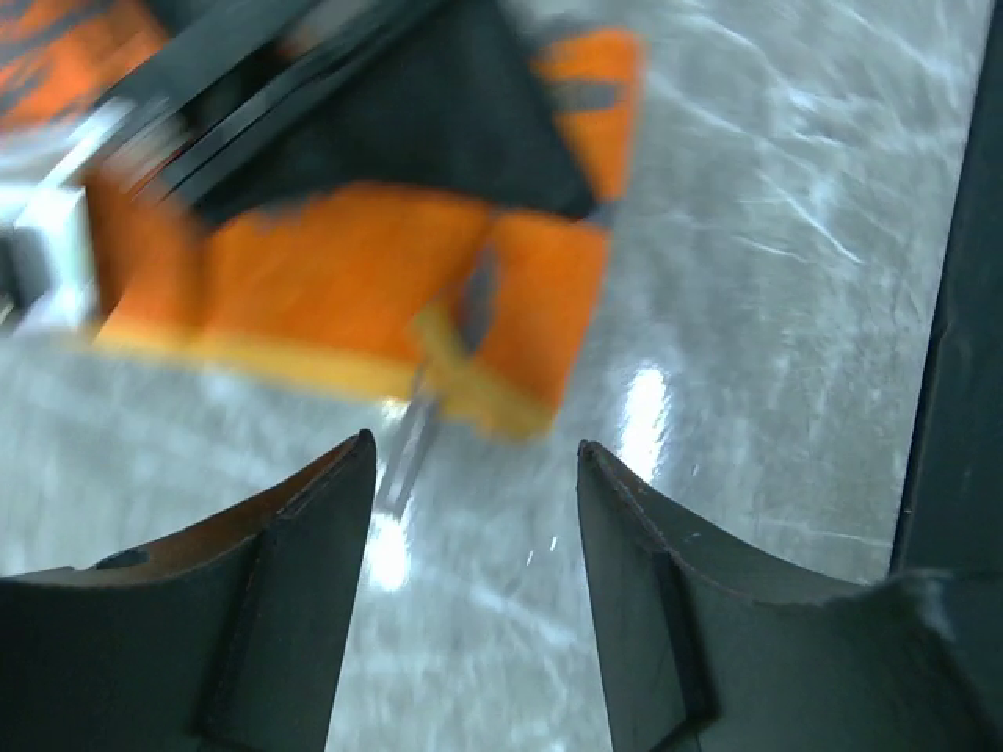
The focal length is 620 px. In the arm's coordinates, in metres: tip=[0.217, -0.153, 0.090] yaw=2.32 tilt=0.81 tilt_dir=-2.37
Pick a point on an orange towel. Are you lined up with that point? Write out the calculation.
Orange towel: pixel (333, 293)
Spot straight below the gripper: (485, 426)
Offset right in the image ≈ -0.057 m
Offset up in the image ≈ 0.043 m
Image right, in the arm's axes = (cos(yaw), sin(yaw)) = (cos(2.32), sin(2.32)) = (-0.681, 0.732)
Image up, in the arm's axes = (-sin(yaw), cos(yaw)) = (-0.732, -0.681)
Move = offset right × image right + offset up × image up = -0.057 × (-0.681, 0.732) + 0.043 × (-0.732, -0.681) = (0.007, -0.071) m
New position = tip + move = (0.217, -0.153) + (0.007, -0.071) = (0.224, -0.224) m
Length of the move = √(0.007² + (-0.071)²) = 0.071 m
Lined up (within 0.02 m)? 0.071 ≥ 0.02, so no
